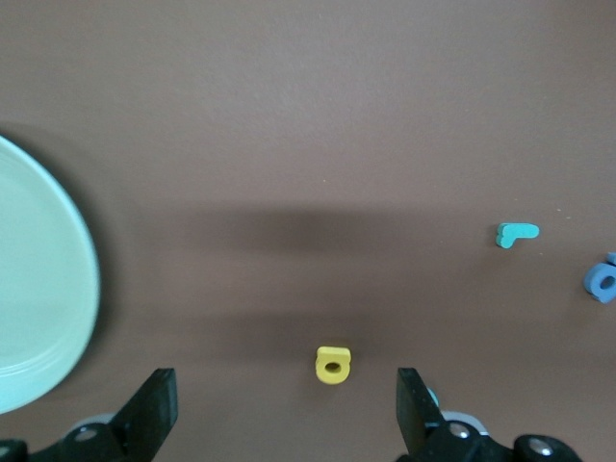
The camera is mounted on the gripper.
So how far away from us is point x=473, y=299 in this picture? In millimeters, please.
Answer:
268 millimeters
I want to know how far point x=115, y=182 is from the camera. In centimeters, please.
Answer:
24 centimeters
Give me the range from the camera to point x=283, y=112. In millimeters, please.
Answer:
237 millimeters
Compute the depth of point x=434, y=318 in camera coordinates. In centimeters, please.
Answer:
27 centimeters
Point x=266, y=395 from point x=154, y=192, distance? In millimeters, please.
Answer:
167 millimeters
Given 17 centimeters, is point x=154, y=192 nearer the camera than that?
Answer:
no
